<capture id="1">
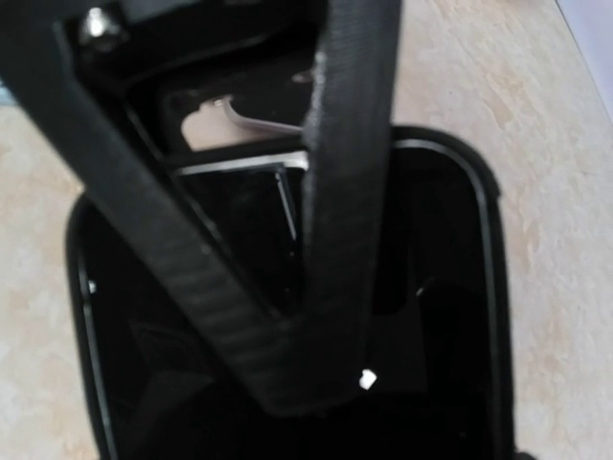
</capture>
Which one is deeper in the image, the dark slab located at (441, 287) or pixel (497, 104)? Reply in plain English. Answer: Of the pair pixel (497, 104) and the dark slab located at (441, 287), the one farther out is pixel (497, 104).
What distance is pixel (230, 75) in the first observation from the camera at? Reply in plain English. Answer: The estimated depth of pixel (230, 75) in the first observation from the camera is 0.088 meters.
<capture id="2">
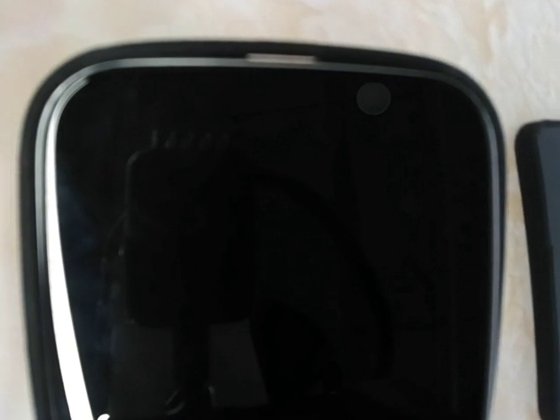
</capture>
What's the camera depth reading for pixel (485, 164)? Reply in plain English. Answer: From the look of it, pixel (485, 164) is 0.183 meters from the camera.
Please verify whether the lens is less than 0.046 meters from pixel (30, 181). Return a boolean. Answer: False
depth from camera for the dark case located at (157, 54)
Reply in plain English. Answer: The depth at the dark case located at (157, 54) is 0.123 meters.
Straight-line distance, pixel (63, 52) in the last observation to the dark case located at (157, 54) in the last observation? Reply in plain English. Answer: The distance from pixel (63, 52) in the last observation to the dark case located at (157, 54) in the last observation is 0.026 meters.
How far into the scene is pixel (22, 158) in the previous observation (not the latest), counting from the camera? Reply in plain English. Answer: The distance from the camera to pixel (22, 158) in the previous observation (not the latest) is 0.222 meters.
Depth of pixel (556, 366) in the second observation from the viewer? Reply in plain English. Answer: The distance from the camera to pixel (556, 366) in the second observation is 0.186 meters.
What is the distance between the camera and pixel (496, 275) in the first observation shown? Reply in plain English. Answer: The distance between the lens and pixel (496, 275) in the first observation shown is 0.072 meters.
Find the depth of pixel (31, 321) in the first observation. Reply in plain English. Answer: The camera sees pixel (31, 321) in the first observation at a depth of 0.201 meters.
